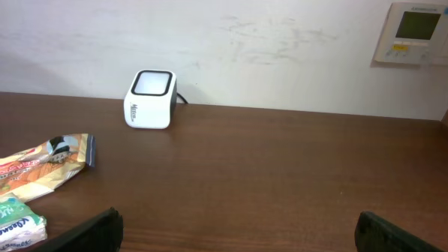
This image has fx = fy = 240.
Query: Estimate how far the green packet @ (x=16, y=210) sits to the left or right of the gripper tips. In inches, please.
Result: Left by 9.3 inches
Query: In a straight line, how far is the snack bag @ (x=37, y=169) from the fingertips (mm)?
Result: 356 millimeters
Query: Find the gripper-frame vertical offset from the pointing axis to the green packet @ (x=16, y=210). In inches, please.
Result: Down by 4.4 inches
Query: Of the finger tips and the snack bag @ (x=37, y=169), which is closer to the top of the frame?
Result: The snack bag @ (x=37, y=169)
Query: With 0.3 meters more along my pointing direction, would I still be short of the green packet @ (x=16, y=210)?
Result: No
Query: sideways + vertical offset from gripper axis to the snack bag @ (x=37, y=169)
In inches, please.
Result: Left by 10.7 inches, then down by 4.3 inches
